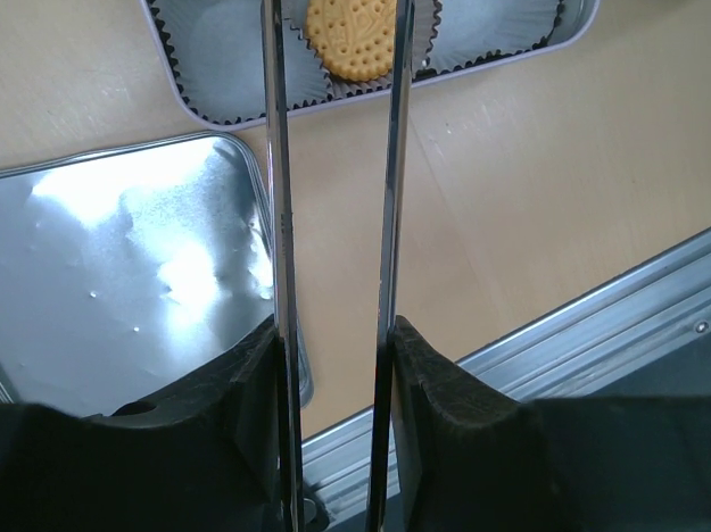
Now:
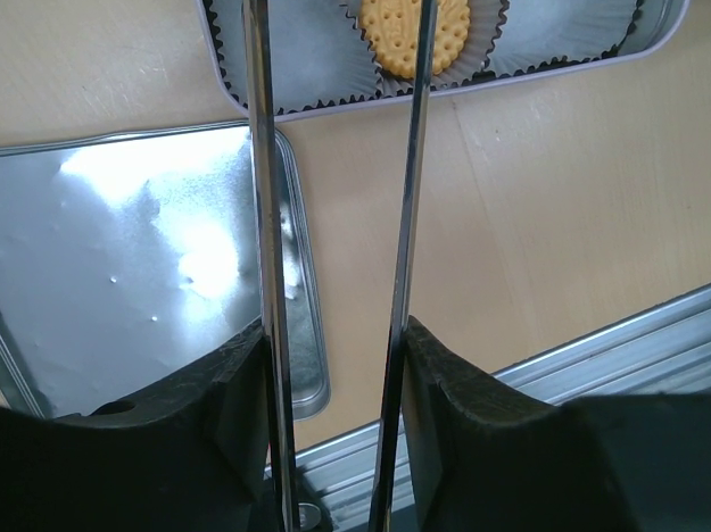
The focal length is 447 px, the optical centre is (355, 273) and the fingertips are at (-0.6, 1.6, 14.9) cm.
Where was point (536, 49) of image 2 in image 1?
[473, 45]
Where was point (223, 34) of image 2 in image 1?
[177, 53]
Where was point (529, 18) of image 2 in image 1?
[465, 18]
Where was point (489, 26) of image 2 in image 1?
[426, 27]
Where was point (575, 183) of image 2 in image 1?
[526, 168]
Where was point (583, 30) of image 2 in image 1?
[515, 25]
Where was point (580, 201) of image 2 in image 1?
[533, 184]
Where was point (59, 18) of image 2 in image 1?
[20, 49]
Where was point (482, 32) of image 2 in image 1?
[420, 33]
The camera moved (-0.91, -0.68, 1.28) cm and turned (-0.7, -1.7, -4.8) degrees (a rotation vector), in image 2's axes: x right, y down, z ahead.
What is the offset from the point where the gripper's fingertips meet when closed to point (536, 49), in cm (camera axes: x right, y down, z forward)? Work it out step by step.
Match in image 1: (473, 45)
Lens distortion: small
With the camera's turn undone = (473, 45) rotated by (0.7, 1.7, 4.8) degrees = (507, 47)
Parallax in x = 507 - 536 = -29 px
Pixels from centre = 507 - 355 = 152 px
Depth = (focal length * move right - pixels from centre * move ahead) / parallax = (447 * (-0.91) - 152 * 1.28) / (-29) = (-406.77 - 194.56) / (-29) = -601.33 / (-29) = 20.7 cm
Right of the camera ≈ 8.5 cm
Down from the camera ≈ -10.5 cm
From the fingertips = (right, down, depth) - fingertips = (8.5, -10.5, 20.7) - (-0.6, 1.6, 14.9) = (9.1, -12.1, 5.8) cm
Would closing now pinch that exact spot? no
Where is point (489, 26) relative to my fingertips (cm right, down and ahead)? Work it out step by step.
Match in image 1: (426, 27)
Lens distortion: small
With the camera's turn undone = (426, 27) rotated by (0.7, 1.7, 4.8) degrees = (461, 26)
Parallax in x = 461 - 489 = -28 px
Pixels from centre = 461 - 355 = 106 px
Depth = (focal length * move right - pixels from centre * move ahead) / parallax = (447 * (-0.91) - 106 * 1.28) / (-28) = (-406.77 - 135.68) / (-28) = -542.45 / (-28) = 19.4 cm
Right of the camera ≈ 5.9 cm
Down from the camera ≈ -10.9 cm
From the fingertips = (right, down, depth) - fingertips = (5.9, -10.9, 19.4) - (-0.6, 1.6, 14.9) = (6.5, -12.5, 4.5) cm
Would closing now pinch that exact spot? no
